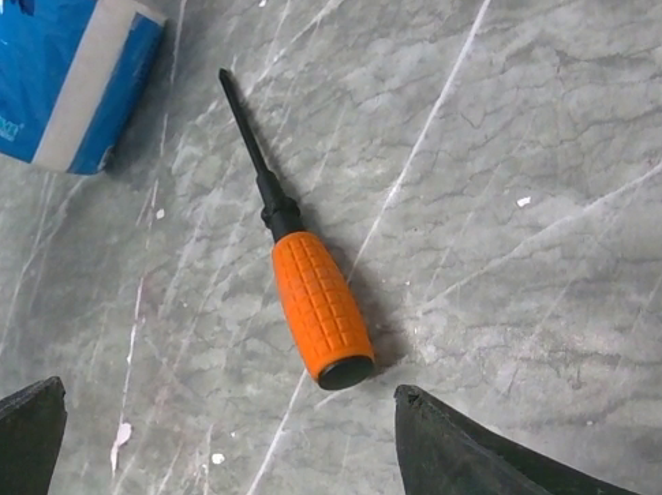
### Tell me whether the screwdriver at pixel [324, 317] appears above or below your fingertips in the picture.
above

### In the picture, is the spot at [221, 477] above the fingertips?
no

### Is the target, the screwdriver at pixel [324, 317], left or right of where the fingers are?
right

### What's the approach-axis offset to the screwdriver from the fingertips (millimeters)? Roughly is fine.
58

